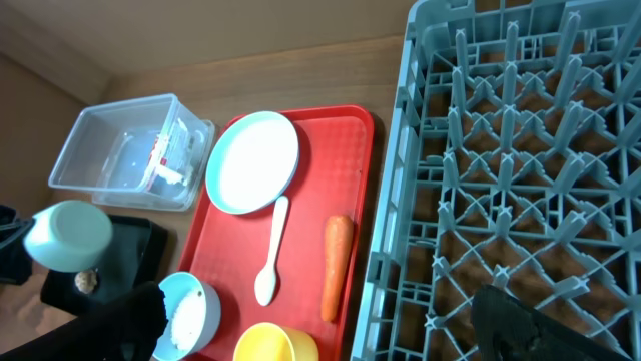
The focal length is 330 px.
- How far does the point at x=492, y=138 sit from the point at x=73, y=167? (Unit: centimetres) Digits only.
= 78.6
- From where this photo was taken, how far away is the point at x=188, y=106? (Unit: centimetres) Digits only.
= 70.3
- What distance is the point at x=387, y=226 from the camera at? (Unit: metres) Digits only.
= 0.343
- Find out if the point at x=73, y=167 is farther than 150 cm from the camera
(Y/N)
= N
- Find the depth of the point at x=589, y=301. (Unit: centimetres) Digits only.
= 30.2
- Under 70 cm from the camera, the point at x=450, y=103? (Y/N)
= Y
